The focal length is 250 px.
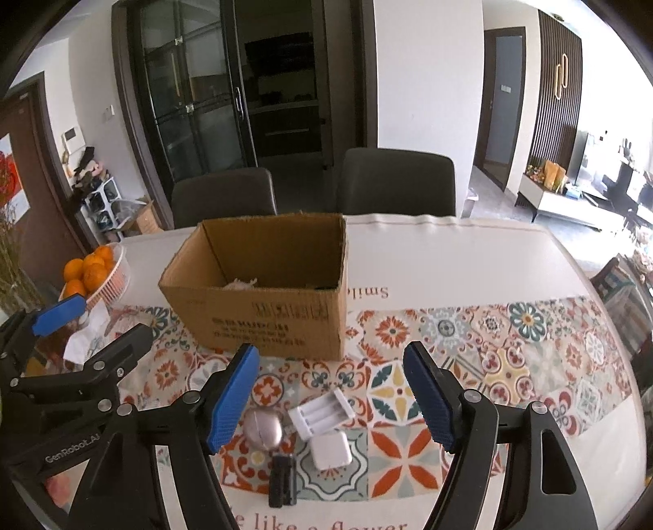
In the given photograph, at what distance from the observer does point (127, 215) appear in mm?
1310

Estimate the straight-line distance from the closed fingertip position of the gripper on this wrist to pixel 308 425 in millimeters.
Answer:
208

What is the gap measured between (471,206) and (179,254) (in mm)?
2008

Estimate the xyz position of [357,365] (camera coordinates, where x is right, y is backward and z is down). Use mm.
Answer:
(39, -344, 120)

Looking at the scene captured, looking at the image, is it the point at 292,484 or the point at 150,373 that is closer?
the point at 292,484

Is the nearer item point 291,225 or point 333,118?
point 291,225

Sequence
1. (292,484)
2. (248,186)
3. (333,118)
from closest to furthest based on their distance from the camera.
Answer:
(292,484) → (248,186) → (333,118)

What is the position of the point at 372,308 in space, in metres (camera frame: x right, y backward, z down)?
(0.070, -0.415, 0.045)

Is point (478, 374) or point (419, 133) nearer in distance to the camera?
point (478, 374)

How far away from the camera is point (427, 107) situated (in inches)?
40.23

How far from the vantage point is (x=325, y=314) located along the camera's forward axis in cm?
26.1

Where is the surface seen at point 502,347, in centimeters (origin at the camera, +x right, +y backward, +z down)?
(28.3, -33.4, 10.9)

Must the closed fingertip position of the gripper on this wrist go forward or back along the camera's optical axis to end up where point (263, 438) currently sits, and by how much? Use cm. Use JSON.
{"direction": "forward", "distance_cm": 12.2}

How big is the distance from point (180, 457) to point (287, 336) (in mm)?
258

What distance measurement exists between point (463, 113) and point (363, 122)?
0.578 metres

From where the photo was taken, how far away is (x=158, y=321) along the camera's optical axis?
16.32 inches

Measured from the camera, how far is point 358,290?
1.456ft

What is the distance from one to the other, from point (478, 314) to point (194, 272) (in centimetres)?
47.8

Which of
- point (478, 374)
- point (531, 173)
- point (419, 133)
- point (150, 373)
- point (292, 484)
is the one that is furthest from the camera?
point (531, 173)

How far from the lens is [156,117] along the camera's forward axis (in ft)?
3.570

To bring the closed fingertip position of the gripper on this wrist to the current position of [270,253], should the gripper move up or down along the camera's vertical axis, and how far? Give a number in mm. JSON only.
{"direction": "up", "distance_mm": 81}

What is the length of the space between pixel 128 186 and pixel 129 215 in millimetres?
255

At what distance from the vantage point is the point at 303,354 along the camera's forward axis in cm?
33.5

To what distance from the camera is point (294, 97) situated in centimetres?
259.0

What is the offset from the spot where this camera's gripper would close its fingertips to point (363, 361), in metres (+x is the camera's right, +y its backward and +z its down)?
(0.046, -0.219, 0.080)

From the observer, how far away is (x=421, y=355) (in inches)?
3.81

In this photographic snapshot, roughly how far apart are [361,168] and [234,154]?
3.433 feet
